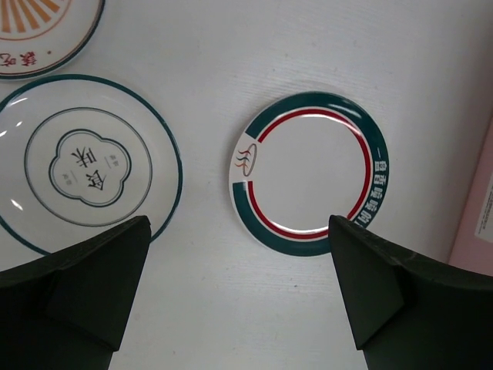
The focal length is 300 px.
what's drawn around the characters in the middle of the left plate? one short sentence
A dark cloud-like scalloped outline surrounds them, with a thin ring further out.
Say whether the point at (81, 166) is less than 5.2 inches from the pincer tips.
No.
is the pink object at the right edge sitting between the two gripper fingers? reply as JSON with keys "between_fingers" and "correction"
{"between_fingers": false, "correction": "The pink object is off to the right, beyond the right gripper finger."}
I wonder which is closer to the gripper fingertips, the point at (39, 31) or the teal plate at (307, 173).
Go with the teal plate.
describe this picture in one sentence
Looking down past two dark gripper fingers, there are three round white plates with printed designs on a pale surface, plus part of a pink object at the right edge.
